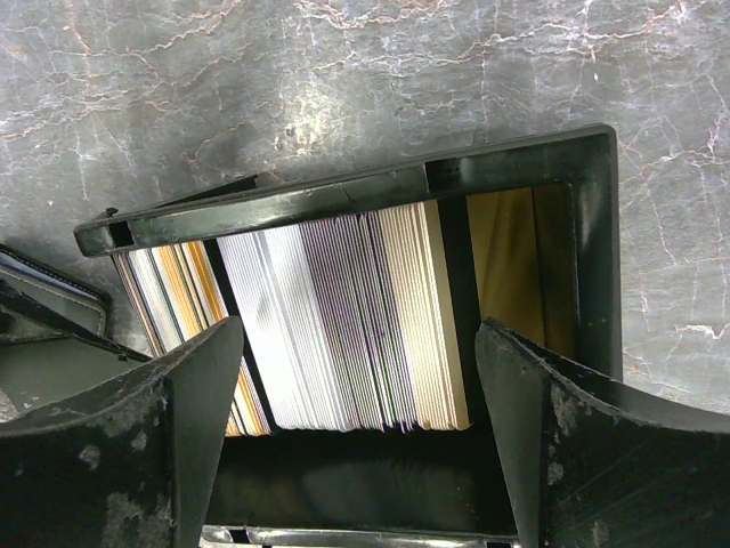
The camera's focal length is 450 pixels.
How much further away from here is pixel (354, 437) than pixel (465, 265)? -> 0.034 metres.
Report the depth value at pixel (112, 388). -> 0.090 metres.
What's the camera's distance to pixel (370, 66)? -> 0.167 metres.
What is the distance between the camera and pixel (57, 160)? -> 0.214 metres.
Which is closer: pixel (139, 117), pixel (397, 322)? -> Pixel (397, 322).
